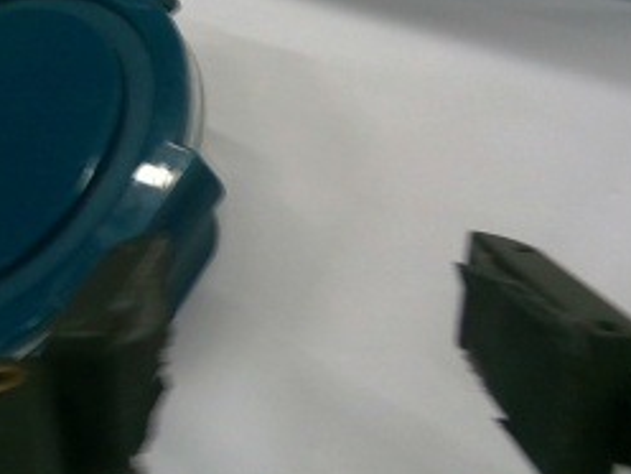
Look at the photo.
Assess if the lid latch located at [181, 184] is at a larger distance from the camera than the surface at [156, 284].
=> Yep
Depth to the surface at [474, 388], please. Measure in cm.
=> The depth of the surface at [474, 388] is 17 cm.
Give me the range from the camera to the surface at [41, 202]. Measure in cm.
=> The surface at [41, 202] sits 14 cm from the camera.
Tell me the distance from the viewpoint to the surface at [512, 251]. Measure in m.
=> Along the camera's viewing axis, the surface at [512, 251] is 0.10 m out.
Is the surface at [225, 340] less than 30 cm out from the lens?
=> Yep
